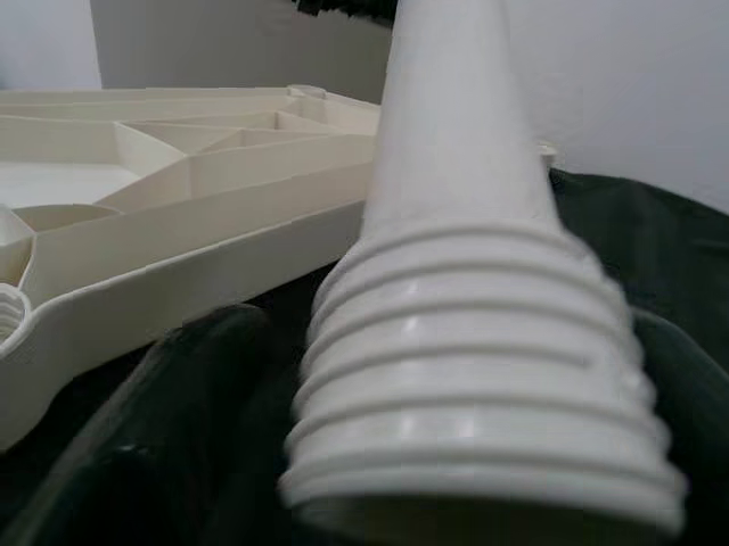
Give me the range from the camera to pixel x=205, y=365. 7.0 cm
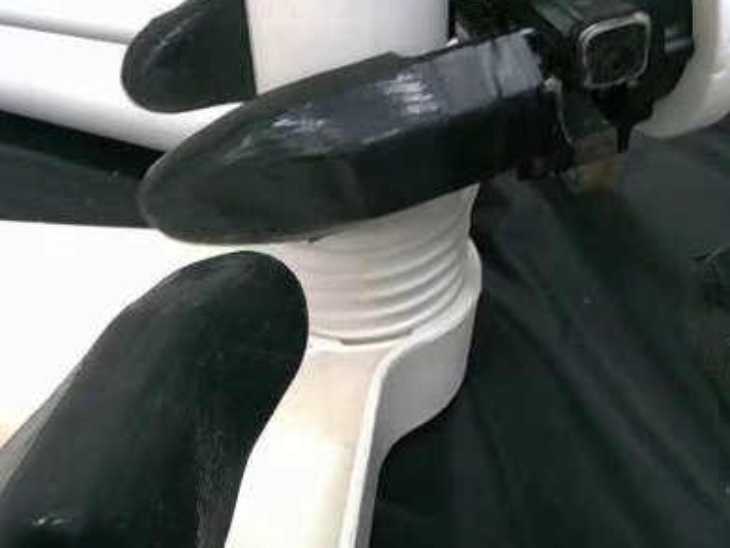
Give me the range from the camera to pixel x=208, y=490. 7.4 cm
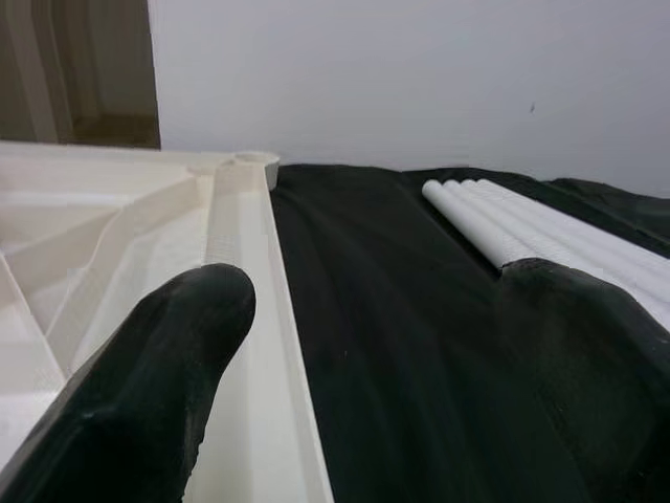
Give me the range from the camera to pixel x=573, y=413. 7.5 cm
